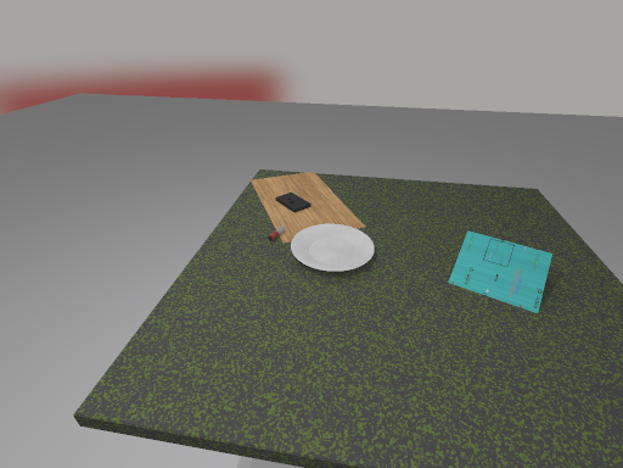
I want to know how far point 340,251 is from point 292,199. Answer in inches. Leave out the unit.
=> 10.2
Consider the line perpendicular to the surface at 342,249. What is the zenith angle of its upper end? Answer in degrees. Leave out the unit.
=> 0
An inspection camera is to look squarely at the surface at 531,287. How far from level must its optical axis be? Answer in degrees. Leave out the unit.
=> 63
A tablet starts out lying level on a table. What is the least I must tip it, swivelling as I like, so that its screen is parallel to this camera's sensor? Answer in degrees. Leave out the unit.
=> 57
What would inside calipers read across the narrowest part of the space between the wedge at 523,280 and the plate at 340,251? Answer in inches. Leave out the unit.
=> 6.0
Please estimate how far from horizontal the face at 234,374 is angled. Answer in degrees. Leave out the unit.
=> 0
